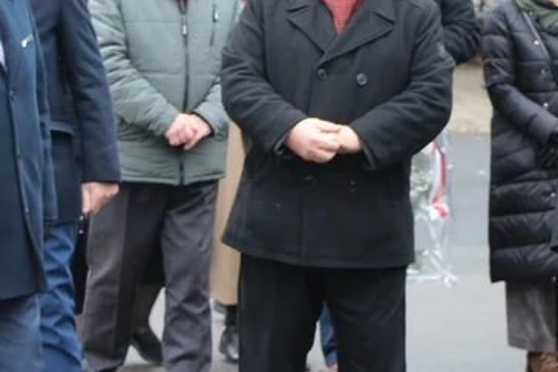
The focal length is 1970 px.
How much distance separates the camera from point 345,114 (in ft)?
19.8

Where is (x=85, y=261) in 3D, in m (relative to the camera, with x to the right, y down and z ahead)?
(-0.78, 0.30, 7.87)

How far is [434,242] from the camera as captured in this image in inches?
314

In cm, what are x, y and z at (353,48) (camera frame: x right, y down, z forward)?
(23, -42, 605)

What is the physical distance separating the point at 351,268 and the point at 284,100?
0.56 meters

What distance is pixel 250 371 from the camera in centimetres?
619

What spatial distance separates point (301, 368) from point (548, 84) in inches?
77.8

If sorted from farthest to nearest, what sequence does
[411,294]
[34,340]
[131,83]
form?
[411,294], [131,83], [34,340]

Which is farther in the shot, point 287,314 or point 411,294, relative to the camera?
point 411,294

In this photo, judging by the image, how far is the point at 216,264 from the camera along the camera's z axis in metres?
8.17

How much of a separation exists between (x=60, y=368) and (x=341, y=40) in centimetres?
138

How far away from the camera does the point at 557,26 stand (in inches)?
300

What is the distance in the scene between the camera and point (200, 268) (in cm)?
743

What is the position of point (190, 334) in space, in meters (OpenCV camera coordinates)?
(-0.33, 0.55, 7.31)

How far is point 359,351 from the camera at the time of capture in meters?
6.15

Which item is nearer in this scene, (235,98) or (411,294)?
(235,98)

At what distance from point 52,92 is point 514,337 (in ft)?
7.73

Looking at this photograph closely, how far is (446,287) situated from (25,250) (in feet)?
15.3

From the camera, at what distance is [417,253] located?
7917 mm

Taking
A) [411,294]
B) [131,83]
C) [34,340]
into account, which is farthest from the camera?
[411,294]

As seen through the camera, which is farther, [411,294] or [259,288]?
[411,294]

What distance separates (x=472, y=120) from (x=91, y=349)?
885 centimetres

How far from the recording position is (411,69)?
612cm
